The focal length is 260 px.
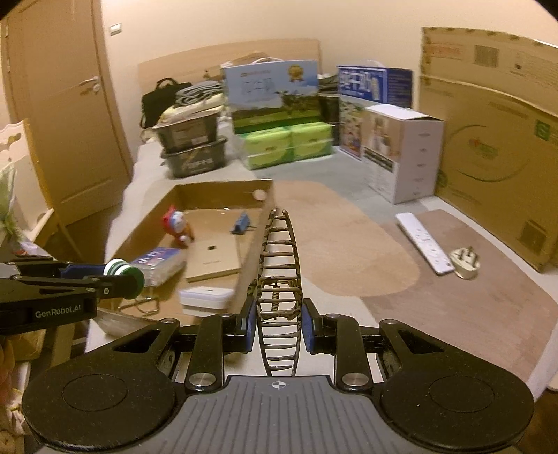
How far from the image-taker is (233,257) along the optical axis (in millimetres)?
402

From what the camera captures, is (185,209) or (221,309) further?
(185,209)

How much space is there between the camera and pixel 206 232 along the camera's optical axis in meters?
0.478

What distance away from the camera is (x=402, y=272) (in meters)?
0.358

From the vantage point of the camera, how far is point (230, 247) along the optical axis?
42.4 centimetres

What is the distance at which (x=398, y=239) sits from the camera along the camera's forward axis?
1.373 ft

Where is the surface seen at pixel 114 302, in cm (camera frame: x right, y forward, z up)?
(-24.9, 33.5, -9.4)

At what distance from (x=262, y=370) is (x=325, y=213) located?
1.066 ft

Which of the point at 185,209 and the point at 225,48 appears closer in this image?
the point at 185,209

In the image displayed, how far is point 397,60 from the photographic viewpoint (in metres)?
1.058

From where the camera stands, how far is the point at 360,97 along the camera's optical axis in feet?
1.956

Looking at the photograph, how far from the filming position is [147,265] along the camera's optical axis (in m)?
0.337

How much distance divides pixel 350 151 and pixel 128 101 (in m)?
1.575

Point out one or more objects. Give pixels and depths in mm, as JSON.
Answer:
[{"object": "white power strip", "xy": [423, 243], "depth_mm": 382}]

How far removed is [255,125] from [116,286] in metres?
0.636

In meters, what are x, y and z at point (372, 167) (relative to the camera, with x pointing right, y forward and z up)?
(0.212, 0.542, 0.165)

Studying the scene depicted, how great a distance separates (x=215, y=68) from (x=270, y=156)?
1.149m

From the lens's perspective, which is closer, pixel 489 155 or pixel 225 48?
pixel 489 155
